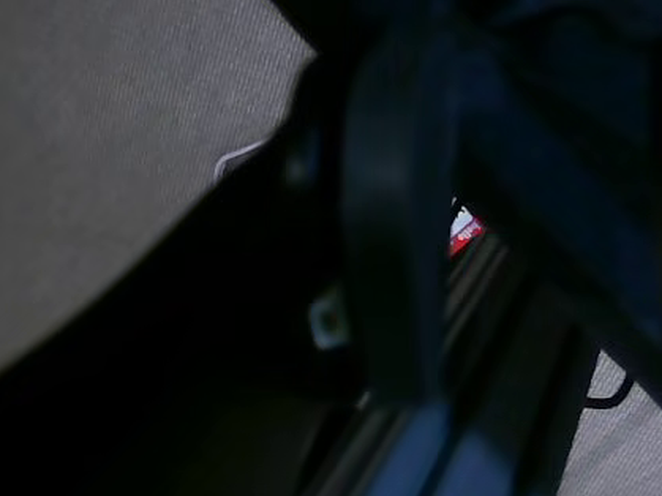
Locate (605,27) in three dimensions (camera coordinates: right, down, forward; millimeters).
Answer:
(55, -44, 164)

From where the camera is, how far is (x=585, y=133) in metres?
0.17

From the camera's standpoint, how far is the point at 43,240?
4.654 ft

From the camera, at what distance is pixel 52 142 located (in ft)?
4.35

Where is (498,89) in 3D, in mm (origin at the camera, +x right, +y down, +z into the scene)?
(35, -33, 175)

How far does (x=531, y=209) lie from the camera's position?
180 mm

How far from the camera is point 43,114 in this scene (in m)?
1.31

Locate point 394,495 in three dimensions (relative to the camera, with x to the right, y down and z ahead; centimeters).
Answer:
(1.9, 6.6, 24.3)

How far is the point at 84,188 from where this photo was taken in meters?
1.34

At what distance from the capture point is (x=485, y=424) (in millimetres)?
273

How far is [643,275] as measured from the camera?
0.18 m

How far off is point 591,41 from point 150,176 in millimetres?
1153

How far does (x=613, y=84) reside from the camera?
0.17 m
